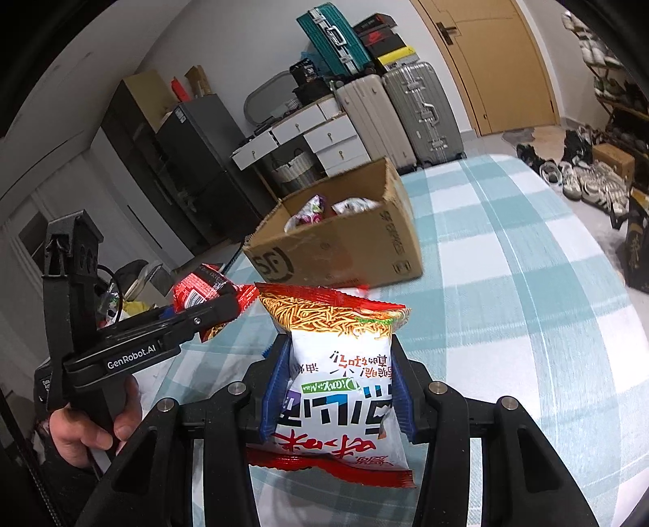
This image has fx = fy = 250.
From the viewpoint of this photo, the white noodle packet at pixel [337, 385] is 8.6 cm away.
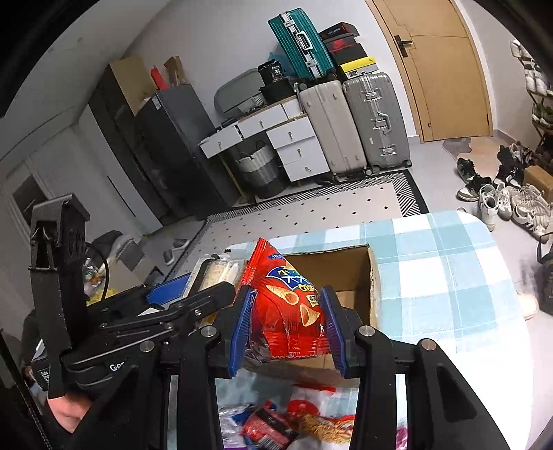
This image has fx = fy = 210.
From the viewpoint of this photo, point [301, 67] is 113.2 cm away.
